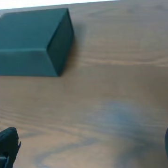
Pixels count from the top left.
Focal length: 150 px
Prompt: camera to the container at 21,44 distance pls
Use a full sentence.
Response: The camera is separated from the container at 21,44 by 31.5 cm.

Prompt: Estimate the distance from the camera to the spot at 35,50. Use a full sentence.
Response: In this image, the depth of the spot at 35,50 is roughly 30.1 cm.

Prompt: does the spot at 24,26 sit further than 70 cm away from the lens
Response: No

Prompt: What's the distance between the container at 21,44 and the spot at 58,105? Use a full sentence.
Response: In the real scene, the container at 21,44 and the spot at 58,105 are separated by 14.7 cm, point to point.

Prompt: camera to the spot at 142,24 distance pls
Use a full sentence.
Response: From where the picture was taken, the spot at 142,24 is about 44.7 cm away.

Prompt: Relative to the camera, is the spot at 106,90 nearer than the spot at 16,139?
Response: No

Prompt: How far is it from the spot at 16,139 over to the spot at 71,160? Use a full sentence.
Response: The vector from the spot at 16,139 to the spot at 71,160 has a length of 17.5 cm.

